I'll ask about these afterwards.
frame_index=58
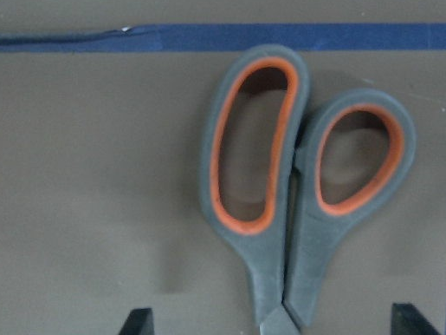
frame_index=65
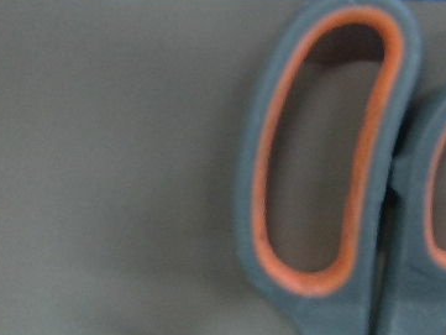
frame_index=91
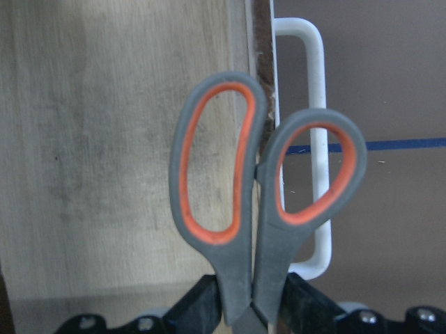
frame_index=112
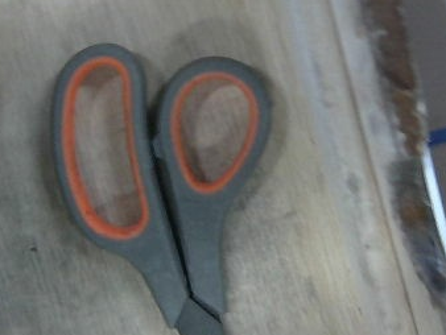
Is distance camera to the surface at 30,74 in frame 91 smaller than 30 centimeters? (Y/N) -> Y.
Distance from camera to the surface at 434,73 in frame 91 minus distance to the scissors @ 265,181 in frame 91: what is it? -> Approximately 20.4 centimeters.
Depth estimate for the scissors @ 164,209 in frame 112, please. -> Maybe 22.5 centimeters.
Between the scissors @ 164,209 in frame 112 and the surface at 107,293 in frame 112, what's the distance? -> Best guess: 3.9 centimeters.
